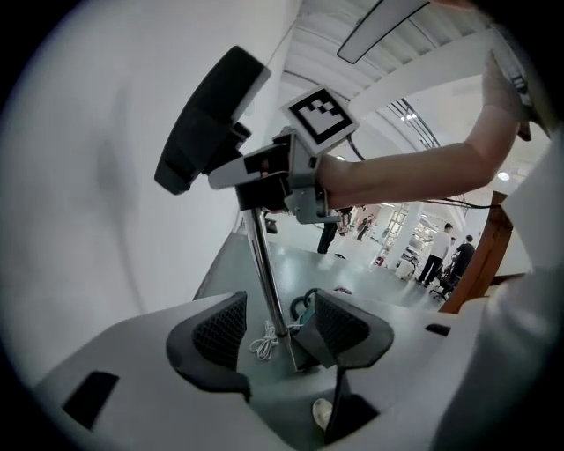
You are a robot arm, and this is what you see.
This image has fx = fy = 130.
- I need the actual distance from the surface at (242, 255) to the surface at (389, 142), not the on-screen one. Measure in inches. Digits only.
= 121.1
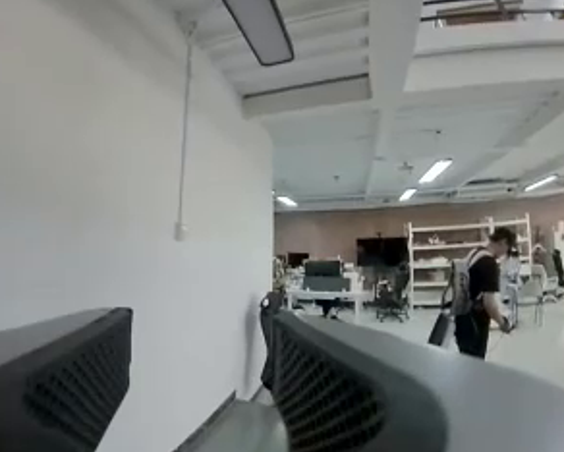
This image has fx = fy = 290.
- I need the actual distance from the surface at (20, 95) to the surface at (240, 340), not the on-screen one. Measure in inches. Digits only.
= 88.5
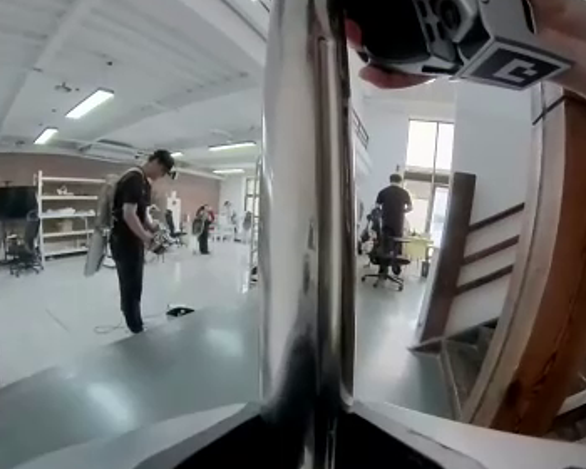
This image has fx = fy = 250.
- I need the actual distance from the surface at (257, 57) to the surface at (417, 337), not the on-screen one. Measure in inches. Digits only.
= 113.6
